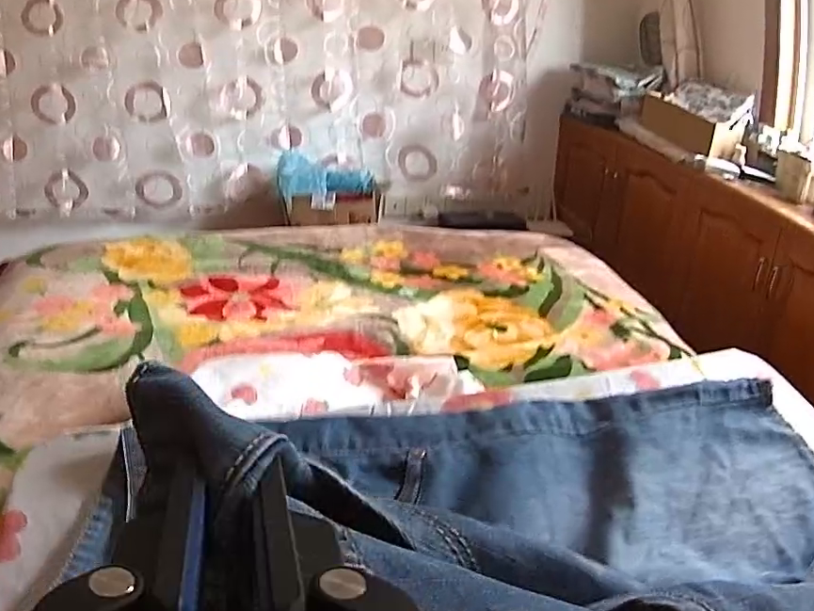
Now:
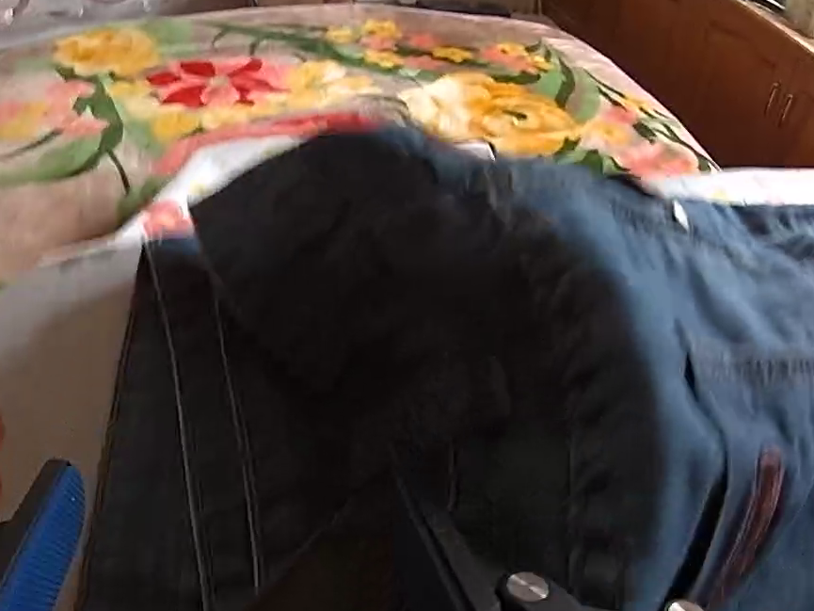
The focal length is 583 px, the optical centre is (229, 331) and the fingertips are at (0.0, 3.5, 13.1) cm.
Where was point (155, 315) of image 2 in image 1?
[123, 479]
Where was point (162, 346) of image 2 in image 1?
[124, 501]
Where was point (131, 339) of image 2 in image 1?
[104, 494]
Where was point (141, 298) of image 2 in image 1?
[115, 466]
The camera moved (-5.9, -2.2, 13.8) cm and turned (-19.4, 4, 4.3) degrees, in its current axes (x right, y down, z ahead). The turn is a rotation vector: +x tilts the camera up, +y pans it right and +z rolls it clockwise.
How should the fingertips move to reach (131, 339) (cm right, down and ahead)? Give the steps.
Match in image 1: (104, 494)
Lens distortion: small
With the camera's turn undone = (104, 494) rotated by (19.4, -4, -4.3) degrees = (71, 304)
Disparity in x = 71 - 131 = -60 px
Pixels from centre = 71 - 229 = -158 px
Depth = (focal length * move right - pixels from centre * move ahead) / disparity = (583 * (-5.9) - (-158) * 13.8) / (-60) = (-3439.7 - (-2180.4)) / (-60) = -1259.3 / (-60) = 21.0 cm
Right of the camera = (x - centre x) * depth / focal length = (131 - 229) * 21.0 / 583 = -3.5 cm
Down from the camera = (y - centre y) * depth / focal length = (339 - 331) * 21.0 / 583 = 0.3 cm
From the fingertips = (right, down, depth) - fingertips = (-3.5, 0.3, 21.0) - (0.0, 3.5, 13.1) = (-3.5, -3.2, 7.9) cm
Between the fingers? no
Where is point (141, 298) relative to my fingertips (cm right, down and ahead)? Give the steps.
Match in image 1: (115, 466)
Lens distortion: small
With the camera's turn undone = (115, 466) rotated by (19.4, -4, -4.3) degrees = (78, 276)
Disparity in x = 78 - 141 = -63 px
Pixels from centre = 78 - 229 = -151 px
Depth = (focal length * move right - pixels from centre * move ahead) / disparity = (583 * (-5.9) - (-151) * 13.8) / (-63) = (-3439.7 - (-2083.8)) / (-63) = -1355.9 / (-63) = 21.5 cm
Right of the camera = (x - centre x) * depth / focal length = (141 - 229) * 21.5 / 583 = -3.2 cm
Down from the camera = (y - centre y) * depth / focal length = (298 - 331) * 21.5 / 583 = -1.2 cm
From the fingertips = (right, down, depth) - fingertips = (-3.2, -1.2, 21.5) - (0.0, 3.5, 13.1) = (-3.2, -4.7, 8.4) cm
Between the fingers? no
